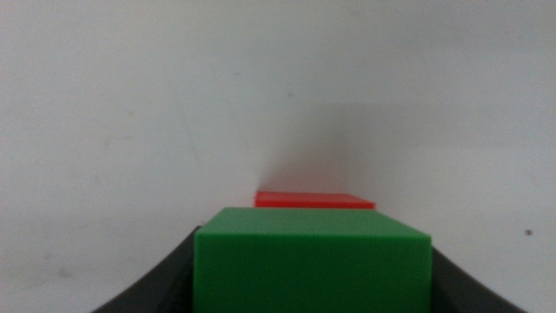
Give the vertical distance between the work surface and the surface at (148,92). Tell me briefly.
The surface at (148,92) is 0.000 metres above the work surface.
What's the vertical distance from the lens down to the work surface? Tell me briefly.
The camera is 0.204 metres above the work surface.
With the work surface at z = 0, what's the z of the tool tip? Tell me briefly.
The tool tip's height over the work surface is 0.085 metres.
